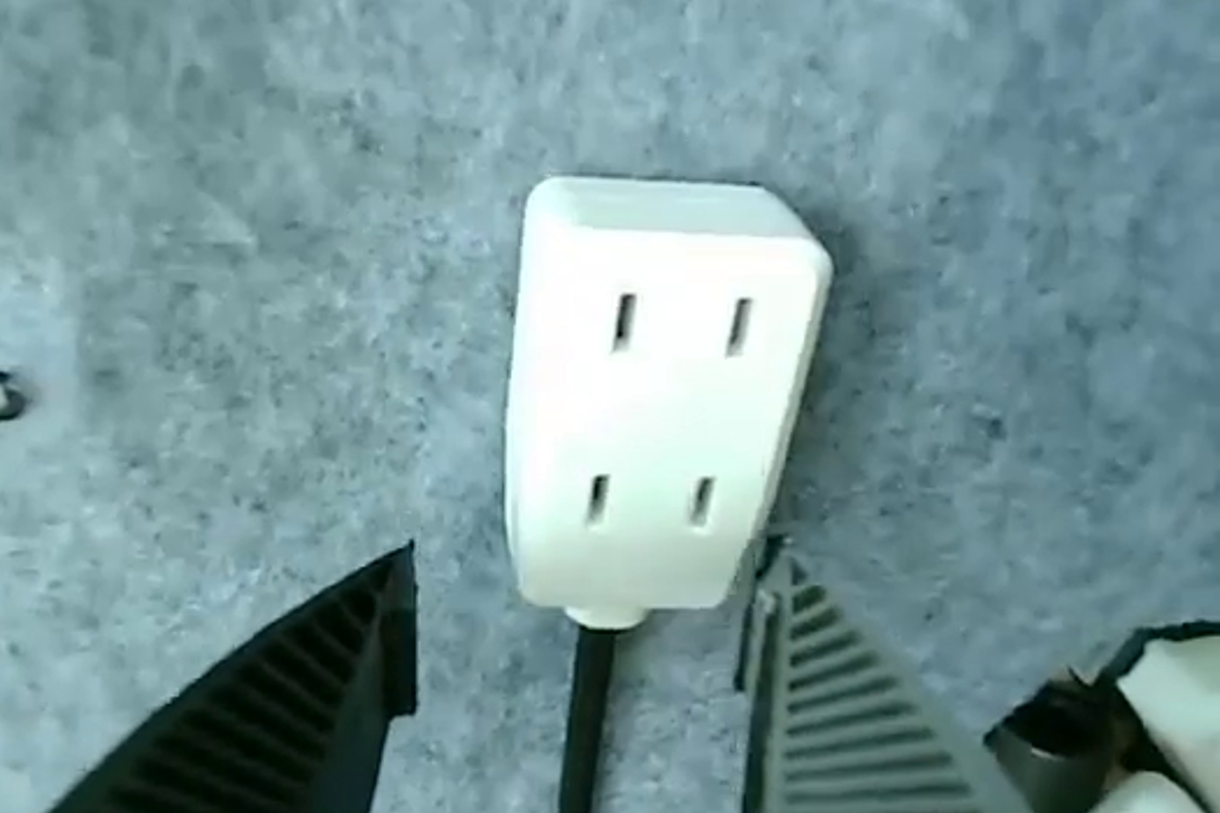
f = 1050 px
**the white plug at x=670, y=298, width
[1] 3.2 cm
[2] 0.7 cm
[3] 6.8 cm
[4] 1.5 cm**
1

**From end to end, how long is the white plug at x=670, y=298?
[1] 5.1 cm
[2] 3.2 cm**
1

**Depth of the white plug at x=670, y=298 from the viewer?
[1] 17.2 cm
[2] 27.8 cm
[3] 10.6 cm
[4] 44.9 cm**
3

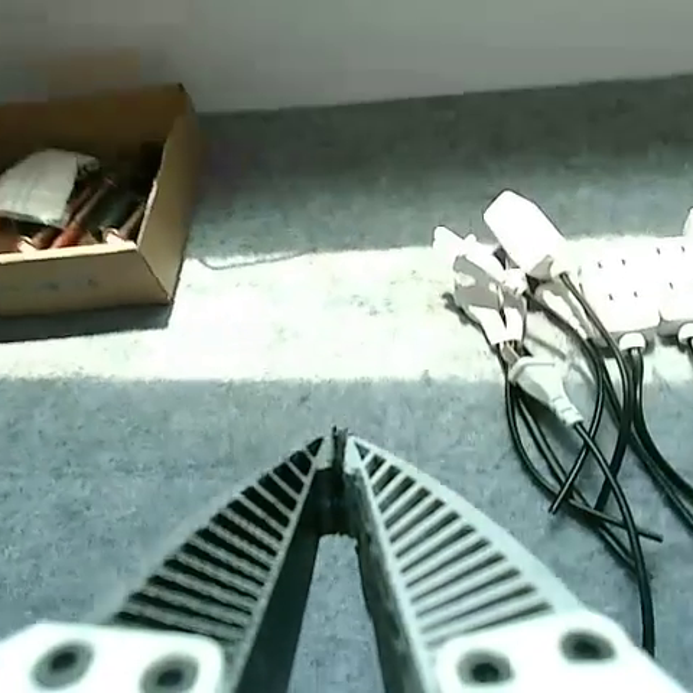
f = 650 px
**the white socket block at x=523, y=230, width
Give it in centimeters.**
2.5 cm.

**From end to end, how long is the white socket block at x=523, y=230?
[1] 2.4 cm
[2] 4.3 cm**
2

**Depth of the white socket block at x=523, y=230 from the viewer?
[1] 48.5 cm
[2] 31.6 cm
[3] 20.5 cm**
2

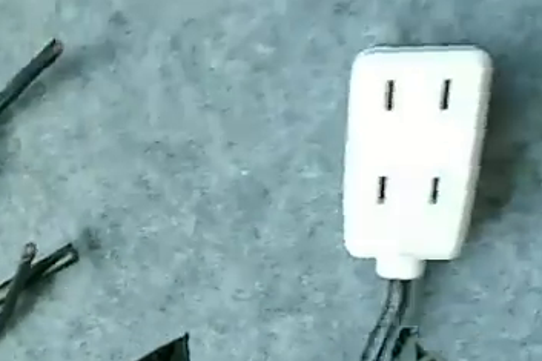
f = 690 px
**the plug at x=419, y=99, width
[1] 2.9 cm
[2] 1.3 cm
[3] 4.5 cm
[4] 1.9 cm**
1

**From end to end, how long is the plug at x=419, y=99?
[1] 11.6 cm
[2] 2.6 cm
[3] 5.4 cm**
3

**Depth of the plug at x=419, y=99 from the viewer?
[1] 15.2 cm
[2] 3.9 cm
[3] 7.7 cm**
1

